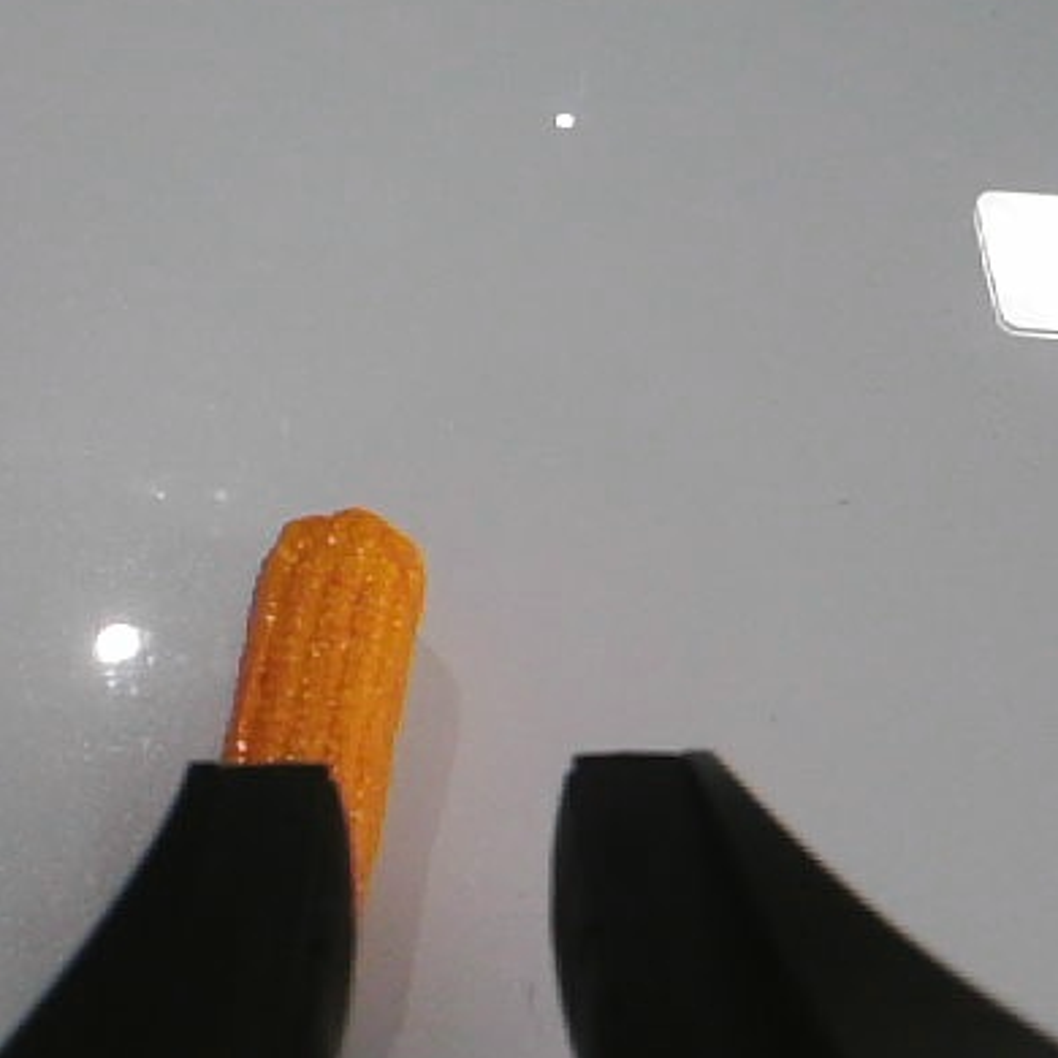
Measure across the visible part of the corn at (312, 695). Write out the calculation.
Actual size ~ 4.2 cm
Edge pixels: (239, 682), (399, 711)
Size in the image = sqrt((399 - 239)**2 + (711 - 682)**2) = 163 px
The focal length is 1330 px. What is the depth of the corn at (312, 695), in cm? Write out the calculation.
Depth = focal length * actual size / size in the image = 1330 * 4.2 / 163 = 34.3 cm
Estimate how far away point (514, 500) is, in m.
0.426
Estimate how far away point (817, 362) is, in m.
0.465
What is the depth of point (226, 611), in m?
0.399
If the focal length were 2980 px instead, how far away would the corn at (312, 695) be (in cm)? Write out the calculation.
Depth = focal length * actual size / size in the image = 2980 * 4.2 / 163 = 76.8 cm
